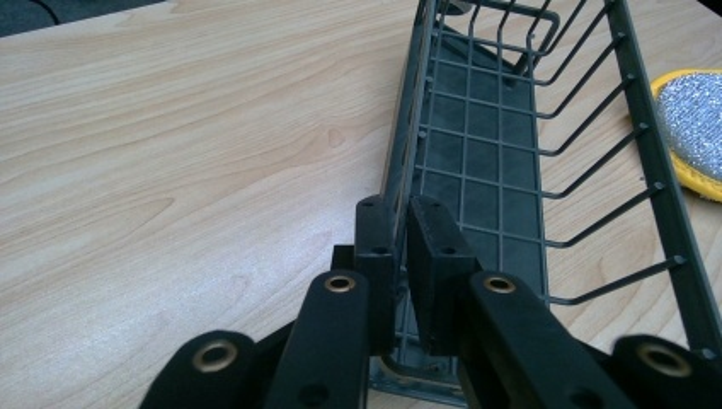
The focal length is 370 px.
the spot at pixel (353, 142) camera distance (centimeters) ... 25
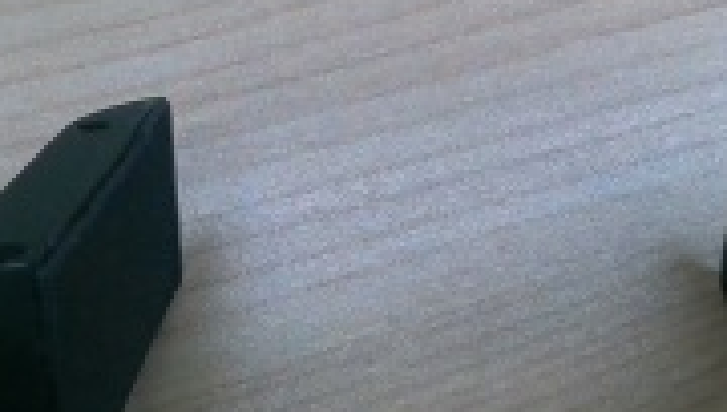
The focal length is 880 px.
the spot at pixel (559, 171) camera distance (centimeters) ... 12
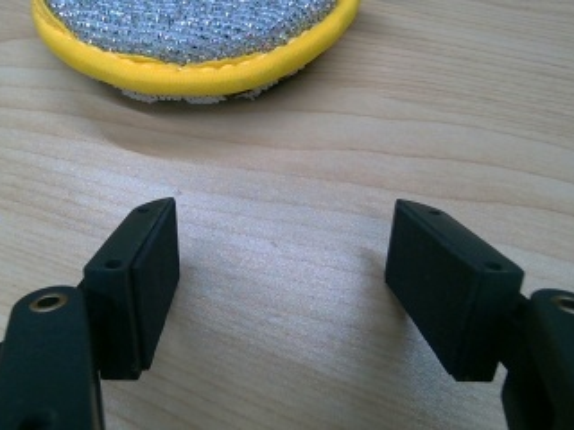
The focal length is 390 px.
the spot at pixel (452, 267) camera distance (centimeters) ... 7
